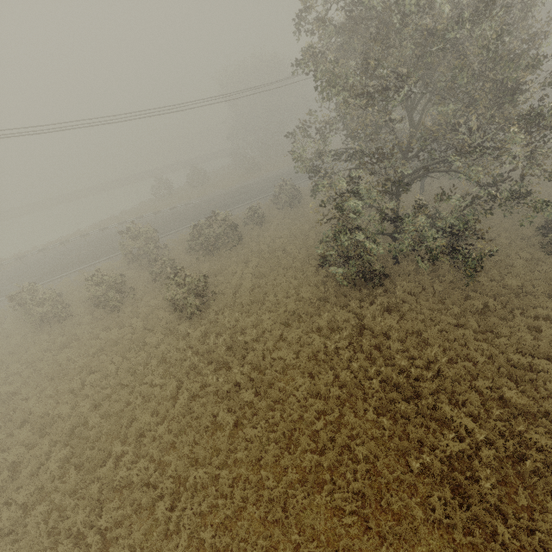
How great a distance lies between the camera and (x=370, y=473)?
352 inches

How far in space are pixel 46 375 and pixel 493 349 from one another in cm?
2170

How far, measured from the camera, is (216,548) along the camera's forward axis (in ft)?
26.5

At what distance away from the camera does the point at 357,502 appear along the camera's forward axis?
794cm

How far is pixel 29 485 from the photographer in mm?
10141

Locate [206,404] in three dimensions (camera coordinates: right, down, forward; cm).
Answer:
(-291, 537, 1157)

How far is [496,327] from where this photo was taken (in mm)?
12273

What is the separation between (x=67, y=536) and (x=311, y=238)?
20262mm

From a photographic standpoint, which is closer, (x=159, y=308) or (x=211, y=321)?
(x=211, y=321)

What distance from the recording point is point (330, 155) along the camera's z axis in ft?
51.3

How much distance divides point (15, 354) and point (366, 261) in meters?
21.5

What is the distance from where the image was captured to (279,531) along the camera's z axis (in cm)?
791

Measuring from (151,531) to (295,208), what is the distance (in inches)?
991

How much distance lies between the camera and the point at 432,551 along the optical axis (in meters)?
7.32

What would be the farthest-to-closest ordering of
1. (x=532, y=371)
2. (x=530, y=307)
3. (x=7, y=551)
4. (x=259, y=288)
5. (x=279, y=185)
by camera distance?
(x=279, y=185)
(x=259, y=288)
(x=530, y=307)
(x=532, y=371)
(x=7, y=551)

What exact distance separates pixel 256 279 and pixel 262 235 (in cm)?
729

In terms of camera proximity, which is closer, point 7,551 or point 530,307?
point 7,551

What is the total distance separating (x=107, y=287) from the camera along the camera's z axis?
60.3ft

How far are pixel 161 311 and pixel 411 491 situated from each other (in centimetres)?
1509

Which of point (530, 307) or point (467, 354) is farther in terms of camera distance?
point (530, 307)

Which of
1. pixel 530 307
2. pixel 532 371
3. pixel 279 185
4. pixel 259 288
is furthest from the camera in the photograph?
pixel 279 185

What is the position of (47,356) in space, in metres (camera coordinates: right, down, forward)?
(-12.96, 4.57, 15.62)
